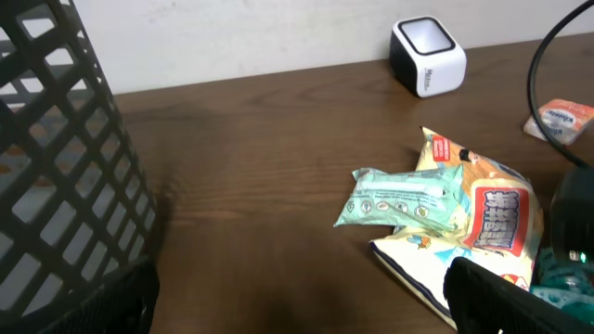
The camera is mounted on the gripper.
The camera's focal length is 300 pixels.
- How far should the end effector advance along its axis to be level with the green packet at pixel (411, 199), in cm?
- 17.0 cm
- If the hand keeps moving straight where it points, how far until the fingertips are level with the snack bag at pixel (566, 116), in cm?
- 28.8 cm
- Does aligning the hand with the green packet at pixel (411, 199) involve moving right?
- yes
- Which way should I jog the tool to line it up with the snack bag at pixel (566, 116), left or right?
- right
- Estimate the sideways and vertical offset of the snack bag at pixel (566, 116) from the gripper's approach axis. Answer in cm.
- 32.9 cm right; 3.3 cm down
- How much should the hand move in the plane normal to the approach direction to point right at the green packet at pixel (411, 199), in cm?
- 10.6 cm right; 7.9 cm down
